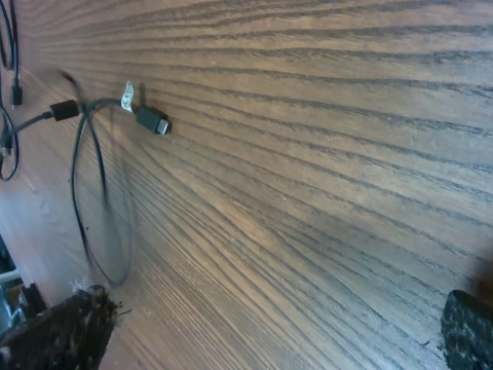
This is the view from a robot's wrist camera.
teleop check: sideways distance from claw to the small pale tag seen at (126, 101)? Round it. Looks like 11 centimetres to the left.
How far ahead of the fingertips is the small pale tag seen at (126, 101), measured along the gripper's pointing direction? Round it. 16 centimetres in the pointing direction.
